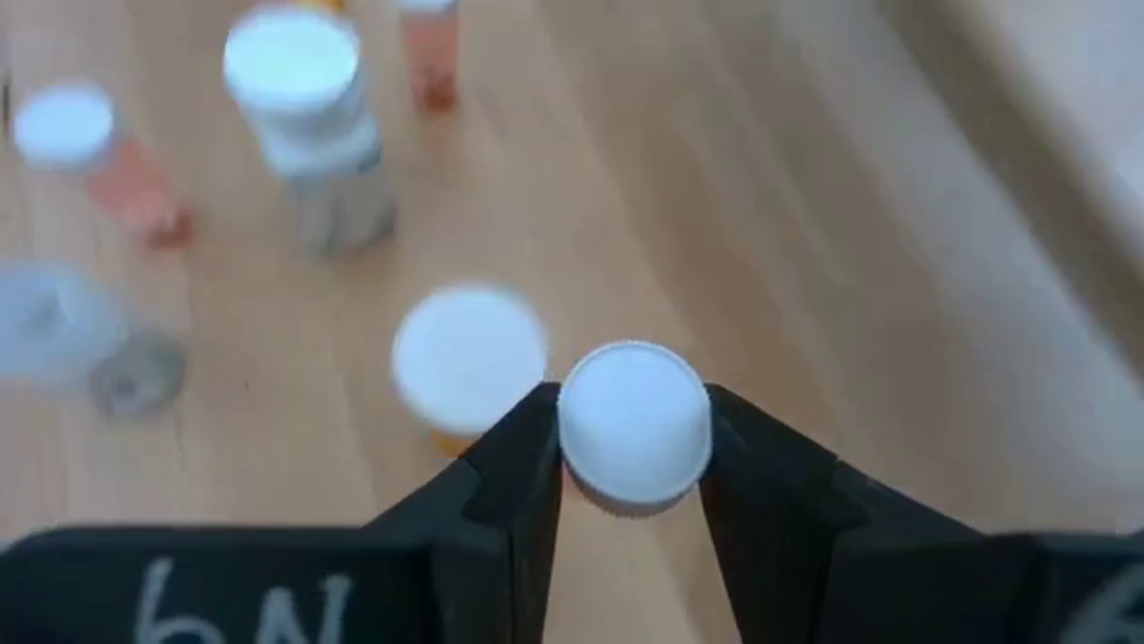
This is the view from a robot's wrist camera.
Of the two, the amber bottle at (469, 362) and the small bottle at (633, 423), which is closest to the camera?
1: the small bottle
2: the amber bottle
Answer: 1
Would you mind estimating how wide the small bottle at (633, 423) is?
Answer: 2.5 cm
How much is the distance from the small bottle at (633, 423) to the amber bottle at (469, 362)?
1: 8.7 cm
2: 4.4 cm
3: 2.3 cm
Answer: 1
